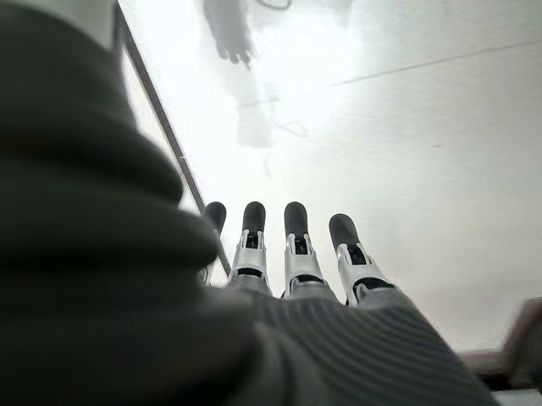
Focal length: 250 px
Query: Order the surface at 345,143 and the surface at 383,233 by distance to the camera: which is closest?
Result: surface at 345,143
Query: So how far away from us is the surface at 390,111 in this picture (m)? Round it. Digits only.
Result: 0.52
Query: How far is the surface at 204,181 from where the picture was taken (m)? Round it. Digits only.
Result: 0.66
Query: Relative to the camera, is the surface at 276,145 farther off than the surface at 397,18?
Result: Yep.
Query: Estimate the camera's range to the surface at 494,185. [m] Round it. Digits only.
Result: 0.57
